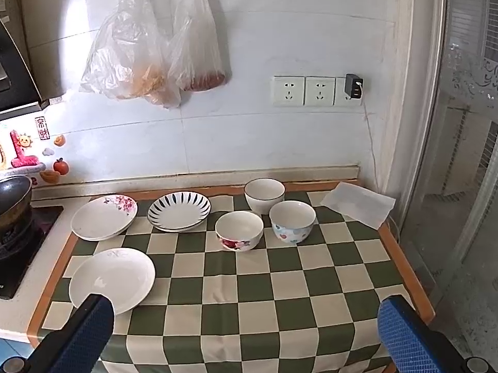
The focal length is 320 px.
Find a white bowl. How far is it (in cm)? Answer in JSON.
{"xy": [240, 231], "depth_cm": 78.6}
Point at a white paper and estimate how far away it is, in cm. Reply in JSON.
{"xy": [369, 208], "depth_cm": 86.3}
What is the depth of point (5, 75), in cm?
63.5
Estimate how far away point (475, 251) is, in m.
0.580
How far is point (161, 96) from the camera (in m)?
0.751
